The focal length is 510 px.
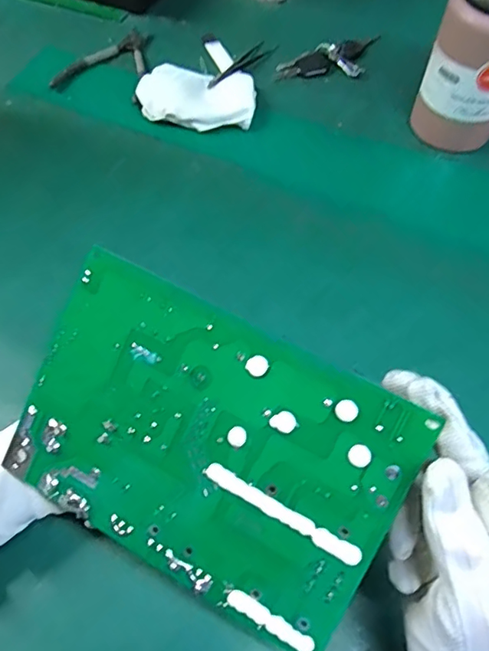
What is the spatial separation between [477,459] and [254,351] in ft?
0.370

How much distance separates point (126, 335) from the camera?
272mm

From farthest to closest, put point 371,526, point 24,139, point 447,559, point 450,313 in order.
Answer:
point 24,139 > point 450,313 > point 371,526 > point 447,559

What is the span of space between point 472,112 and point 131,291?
1.364ft

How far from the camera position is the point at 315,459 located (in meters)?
0.246

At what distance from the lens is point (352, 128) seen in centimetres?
57.7

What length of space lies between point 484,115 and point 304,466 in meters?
0.438

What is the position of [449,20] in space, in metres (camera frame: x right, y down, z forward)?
(0.189, -0.282, 0.470)

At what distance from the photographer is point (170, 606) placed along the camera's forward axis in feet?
1.076

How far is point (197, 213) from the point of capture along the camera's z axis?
1.654 ft

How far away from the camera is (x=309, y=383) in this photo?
0.249 metres

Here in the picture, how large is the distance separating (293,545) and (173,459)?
0.074m

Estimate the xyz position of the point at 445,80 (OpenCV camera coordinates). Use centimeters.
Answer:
(19.5, -23.9, 49.4)

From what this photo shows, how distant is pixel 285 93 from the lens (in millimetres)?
602

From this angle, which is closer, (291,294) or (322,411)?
(322,411)

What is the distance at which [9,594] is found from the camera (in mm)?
327

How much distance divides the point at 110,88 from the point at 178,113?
0.336ft

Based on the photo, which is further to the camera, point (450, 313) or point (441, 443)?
point (450, 313)

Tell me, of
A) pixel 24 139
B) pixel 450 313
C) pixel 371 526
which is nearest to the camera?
pixel 371 526

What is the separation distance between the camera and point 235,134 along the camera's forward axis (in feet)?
1.830

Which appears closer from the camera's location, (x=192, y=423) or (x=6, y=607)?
(x=192, y=423)

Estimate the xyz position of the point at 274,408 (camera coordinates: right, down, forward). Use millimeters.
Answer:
(15, 41, 252)

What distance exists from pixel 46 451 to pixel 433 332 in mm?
323
